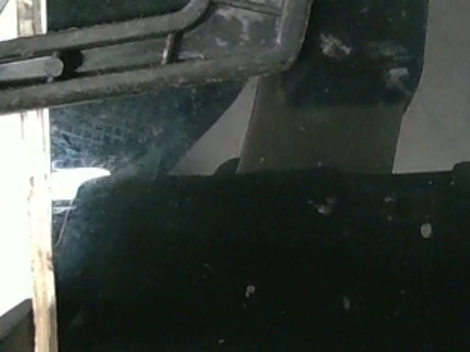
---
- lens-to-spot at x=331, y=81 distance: 85 millimetres.
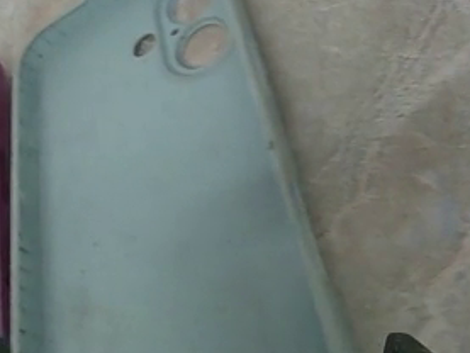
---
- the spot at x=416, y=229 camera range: 131 millimetres.
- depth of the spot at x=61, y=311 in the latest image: 162 millimetres.
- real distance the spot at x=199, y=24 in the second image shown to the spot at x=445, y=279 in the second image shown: 97 millimetres.
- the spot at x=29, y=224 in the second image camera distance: 174 millimetres.
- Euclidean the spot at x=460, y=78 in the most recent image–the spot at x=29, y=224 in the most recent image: 112 millimetres.
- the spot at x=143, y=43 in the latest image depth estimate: 191 millimetres.
